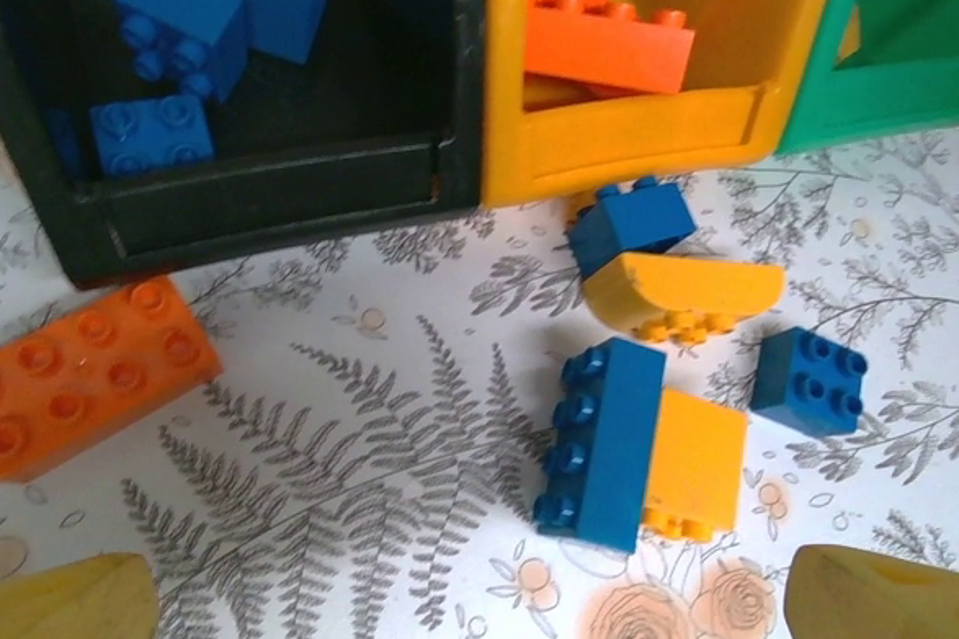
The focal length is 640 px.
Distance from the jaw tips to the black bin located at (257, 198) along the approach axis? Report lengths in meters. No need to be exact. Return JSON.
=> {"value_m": 0.11}
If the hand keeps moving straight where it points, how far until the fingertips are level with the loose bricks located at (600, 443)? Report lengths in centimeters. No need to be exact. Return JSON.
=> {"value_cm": 9}
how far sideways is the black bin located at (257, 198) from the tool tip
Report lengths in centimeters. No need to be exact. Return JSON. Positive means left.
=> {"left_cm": 6}
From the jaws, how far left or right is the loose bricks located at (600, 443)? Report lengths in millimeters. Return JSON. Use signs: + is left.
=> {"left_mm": -40}
